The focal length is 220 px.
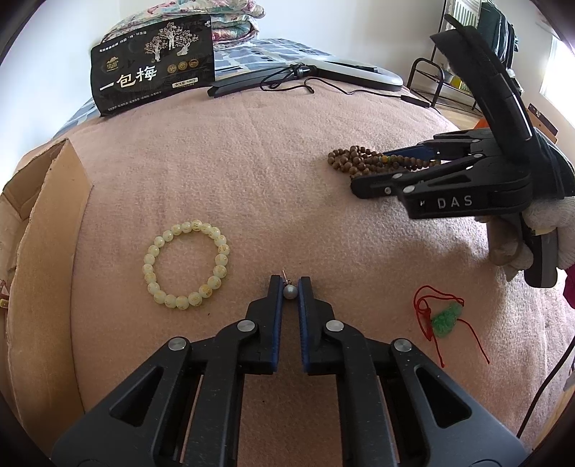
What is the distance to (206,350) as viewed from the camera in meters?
0.068

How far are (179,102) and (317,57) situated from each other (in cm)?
40.7

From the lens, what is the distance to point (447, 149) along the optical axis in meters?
0.149

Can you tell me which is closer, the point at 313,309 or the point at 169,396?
the point at 169,396

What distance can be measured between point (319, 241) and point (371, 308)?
0.054 metres

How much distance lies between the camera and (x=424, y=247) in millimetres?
142

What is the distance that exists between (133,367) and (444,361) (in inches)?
7.27

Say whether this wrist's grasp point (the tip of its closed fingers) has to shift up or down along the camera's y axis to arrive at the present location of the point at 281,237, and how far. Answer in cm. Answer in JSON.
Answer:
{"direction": "up", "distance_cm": 2.8}

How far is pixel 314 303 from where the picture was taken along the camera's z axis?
9.7cm

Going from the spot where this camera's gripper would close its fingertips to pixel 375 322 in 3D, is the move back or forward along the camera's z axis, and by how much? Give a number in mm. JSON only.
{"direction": "back", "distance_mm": 19}

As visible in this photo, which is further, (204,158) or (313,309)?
(204,158)

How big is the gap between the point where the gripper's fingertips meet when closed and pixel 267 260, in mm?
19

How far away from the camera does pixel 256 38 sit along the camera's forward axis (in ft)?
3.388

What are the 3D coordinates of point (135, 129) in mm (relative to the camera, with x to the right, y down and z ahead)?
(-211, -135, 231)

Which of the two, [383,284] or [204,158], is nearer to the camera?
[383,284]

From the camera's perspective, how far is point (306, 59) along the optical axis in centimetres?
39.9

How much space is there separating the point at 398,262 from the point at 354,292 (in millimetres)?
40

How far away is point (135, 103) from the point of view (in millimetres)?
275

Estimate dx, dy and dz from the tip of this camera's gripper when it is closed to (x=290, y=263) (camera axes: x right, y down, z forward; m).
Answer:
(0.002, -0.013, 0.001)

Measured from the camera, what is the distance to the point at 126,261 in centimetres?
12.2

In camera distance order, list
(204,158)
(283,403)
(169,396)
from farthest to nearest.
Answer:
(204,158)
(283,403)
(169,396)

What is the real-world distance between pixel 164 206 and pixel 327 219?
12.4 cm

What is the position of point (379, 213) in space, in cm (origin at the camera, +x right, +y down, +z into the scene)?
(6.9, -1.0, 15.9)

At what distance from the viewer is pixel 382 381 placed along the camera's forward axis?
0.062m

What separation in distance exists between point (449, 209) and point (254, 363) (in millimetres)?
119

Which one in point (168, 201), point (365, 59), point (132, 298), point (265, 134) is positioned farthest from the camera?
point (365, 59)

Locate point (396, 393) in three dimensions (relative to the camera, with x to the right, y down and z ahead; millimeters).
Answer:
(35, 54, 50)
